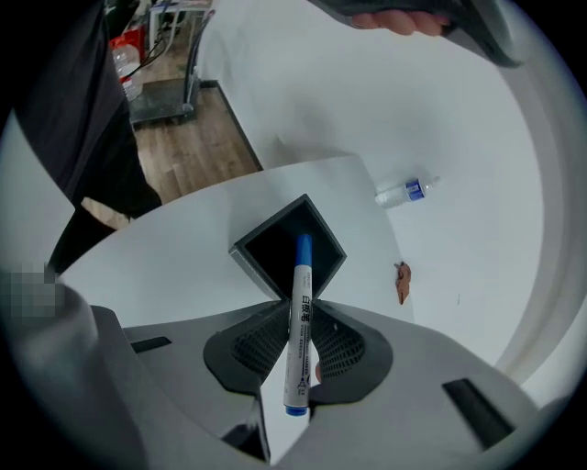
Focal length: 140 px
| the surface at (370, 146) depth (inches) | 15.7 |
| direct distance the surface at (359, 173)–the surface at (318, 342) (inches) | 19.2 |
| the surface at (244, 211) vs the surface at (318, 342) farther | surface at (244, 211) |
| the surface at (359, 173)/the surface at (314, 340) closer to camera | surface at (314, 340) |
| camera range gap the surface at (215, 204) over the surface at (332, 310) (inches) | 4.9 |
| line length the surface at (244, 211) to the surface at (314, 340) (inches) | 8.3 |
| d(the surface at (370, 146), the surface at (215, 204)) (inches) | 19.6 |
